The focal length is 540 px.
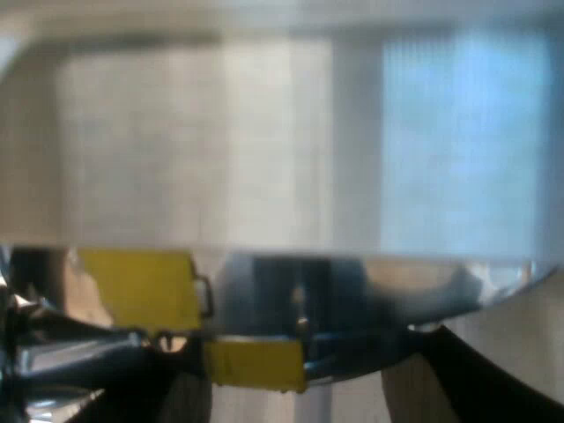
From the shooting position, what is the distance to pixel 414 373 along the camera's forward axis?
0.090 meters

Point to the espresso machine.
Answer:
(264, 141)

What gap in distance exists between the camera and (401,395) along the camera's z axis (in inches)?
3.95

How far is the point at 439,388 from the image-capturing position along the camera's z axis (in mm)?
79

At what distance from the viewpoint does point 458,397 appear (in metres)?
0.075

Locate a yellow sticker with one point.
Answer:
(137, 286)

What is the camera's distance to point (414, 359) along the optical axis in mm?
89

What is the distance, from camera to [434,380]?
0.267 feet
